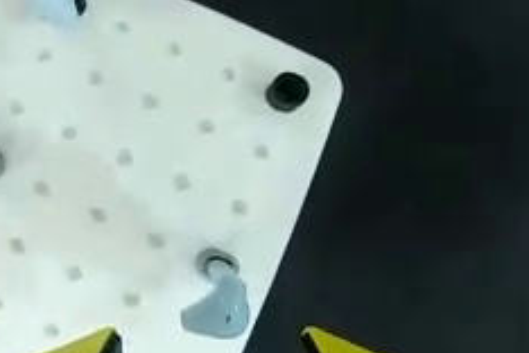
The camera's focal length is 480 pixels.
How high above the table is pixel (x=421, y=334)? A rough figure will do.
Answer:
0 mm
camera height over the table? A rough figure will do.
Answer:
157 mm
